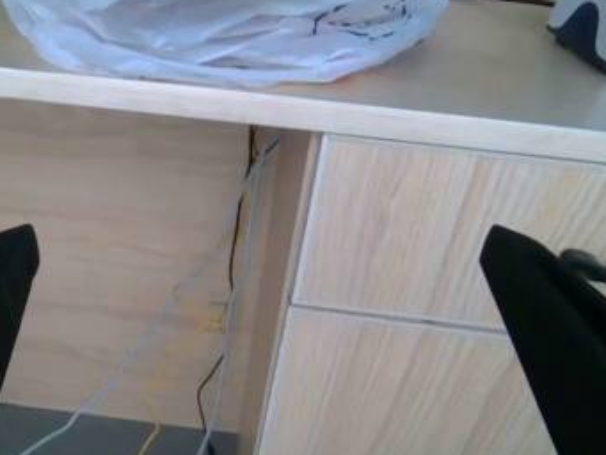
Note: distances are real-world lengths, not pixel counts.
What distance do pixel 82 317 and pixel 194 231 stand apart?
31.3cm

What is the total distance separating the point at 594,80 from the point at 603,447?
0.322 meters

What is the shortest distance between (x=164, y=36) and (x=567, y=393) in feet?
0.872

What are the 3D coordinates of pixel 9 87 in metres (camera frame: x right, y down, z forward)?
(-0.152, -0.072, 0.282)

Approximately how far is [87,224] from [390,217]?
734 mm

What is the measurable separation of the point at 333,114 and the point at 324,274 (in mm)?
113

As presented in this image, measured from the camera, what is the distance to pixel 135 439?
1.140 meters

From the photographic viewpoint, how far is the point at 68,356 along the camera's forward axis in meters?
1.104

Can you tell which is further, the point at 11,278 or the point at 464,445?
the point at 464,445

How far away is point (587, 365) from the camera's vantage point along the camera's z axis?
97 mm

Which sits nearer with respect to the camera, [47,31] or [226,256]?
[47,31]

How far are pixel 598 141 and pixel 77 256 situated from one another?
872mm

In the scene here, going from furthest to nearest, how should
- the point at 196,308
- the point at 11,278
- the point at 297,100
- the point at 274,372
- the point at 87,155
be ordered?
the point at 196,308 → the point at 87,155 → the point at 274,372 → the point at 297,100 → the point at 11,278

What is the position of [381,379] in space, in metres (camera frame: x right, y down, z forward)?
(0.054, 0.110, 0.418)

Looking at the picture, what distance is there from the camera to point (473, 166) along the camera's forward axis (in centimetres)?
31.2

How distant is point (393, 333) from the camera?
15.28 inches

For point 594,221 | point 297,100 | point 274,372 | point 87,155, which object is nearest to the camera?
point 297,100

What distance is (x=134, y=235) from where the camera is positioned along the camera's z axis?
3.115 ft

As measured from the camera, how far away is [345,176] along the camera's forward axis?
32.5 cm

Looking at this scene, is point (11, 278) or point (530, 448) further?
point (530, 448)

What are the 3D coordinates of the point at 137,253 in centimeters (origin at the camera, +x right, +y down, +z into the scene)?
(-29.0, 4.6, 96.6)

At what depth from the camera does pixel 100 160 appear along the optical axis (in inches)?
34.47

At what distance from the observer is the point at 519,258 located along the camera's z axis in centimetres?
12.1
